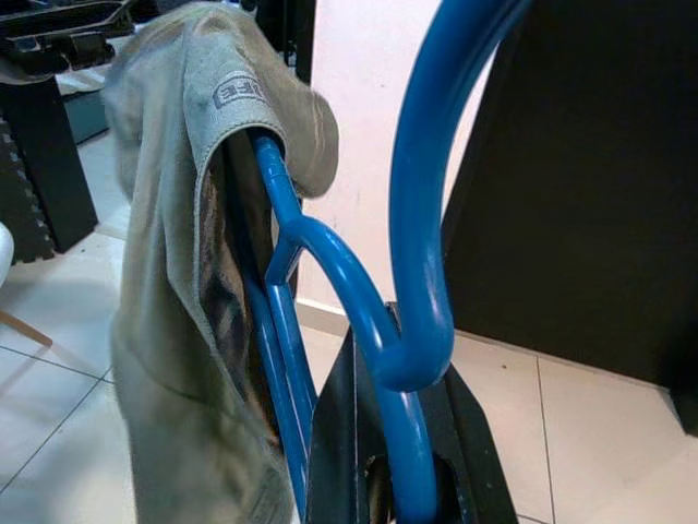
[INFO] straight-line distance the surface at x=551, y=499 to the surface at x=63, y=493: 1001 millimeters.
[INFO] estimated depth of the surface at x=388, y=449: 67 millimeters.
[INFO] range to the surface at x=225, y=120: 143 millimeters.
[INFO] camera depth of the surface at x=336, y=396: 75 millimeters.
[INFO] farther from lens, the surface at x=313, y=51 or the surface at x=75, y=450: The surface at x=75, y=450.
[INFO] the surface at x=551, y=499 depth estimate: 939 millimeters.
